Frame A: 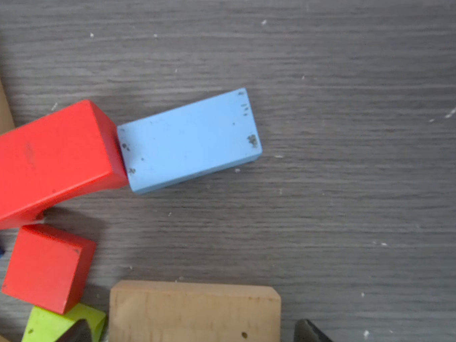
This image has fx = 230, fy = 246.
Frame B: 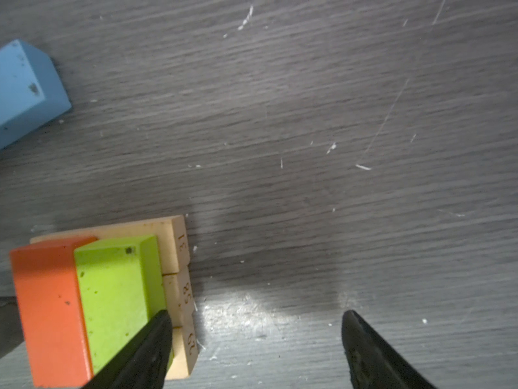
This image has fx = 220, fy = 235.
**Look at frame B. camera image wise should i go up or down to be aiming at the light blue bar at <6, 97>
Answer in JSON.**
{"estimate": "up"}

